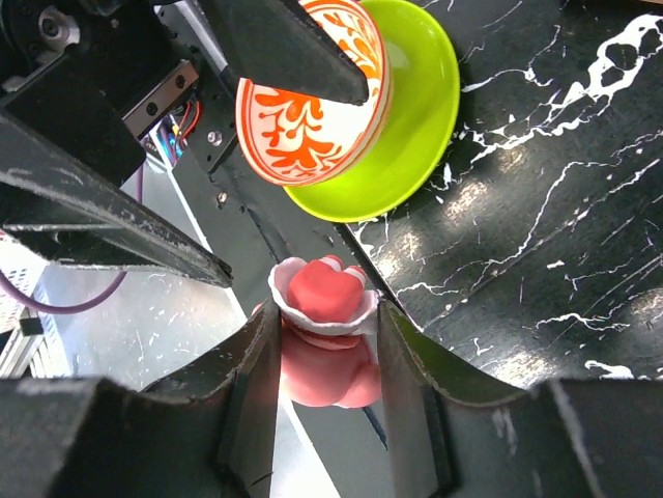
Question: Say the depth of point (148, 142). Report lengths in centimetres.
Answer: The depth of point (148, 142) is 45 centimetres.

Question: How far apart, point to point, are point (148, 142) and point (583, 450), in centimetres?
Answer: The vector from point (148, 142) to point (583, 450) has a length of 49 centimetres.

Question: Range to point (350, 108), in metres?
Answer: Point (350, 108) sits 0.28 metres from the camera.

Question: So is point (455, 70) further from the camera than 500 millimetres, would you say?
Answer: No.

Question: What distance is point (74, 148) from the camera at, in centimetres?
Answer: The estimated depth of point (74, 148) from the camera is 15 centimetres.

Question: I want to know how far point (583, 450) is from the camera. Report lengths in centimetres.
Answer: The depth of point (583, 450) is 3 centimetres.

